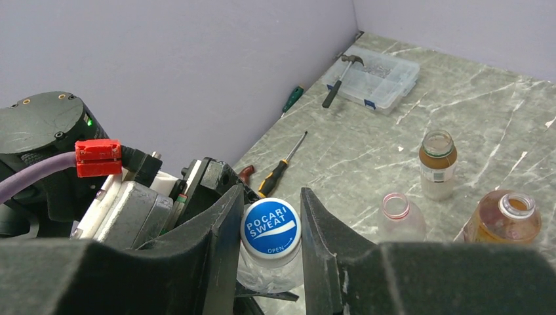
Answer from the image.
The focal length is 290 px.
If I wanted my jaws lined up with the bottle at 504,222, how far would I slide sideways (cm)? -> The lateral move that lines the hand up with the bottle at 504,222 is 27.0 centimeters right.
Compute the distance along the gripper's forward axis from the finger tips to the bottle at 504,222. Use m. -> The approach-axis offset between the TCP and the bottle at 504,222 is 0.075 meters.
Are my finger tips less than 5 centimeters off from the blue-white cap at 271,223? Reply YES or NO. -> YES
